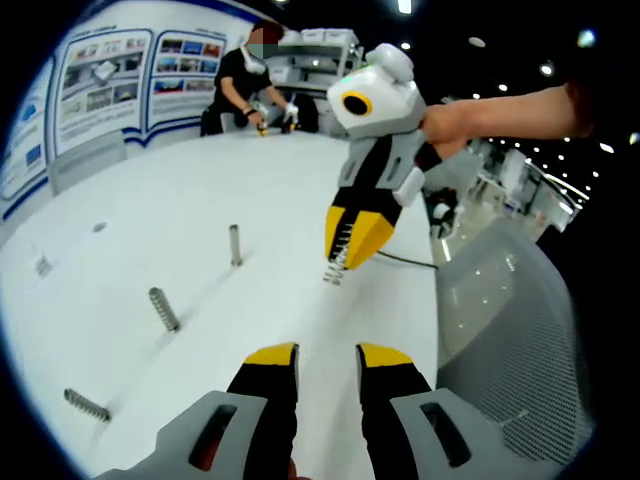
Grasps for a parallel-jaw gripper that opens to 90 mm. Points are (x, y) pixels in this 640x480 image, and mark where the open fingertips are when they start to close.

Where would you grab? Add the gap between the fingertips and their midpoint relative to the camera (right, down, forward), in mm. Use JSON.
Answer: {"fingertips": [[147, 314], [184, 308]], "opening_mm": 42, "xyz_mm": [-150, 63, 152]}

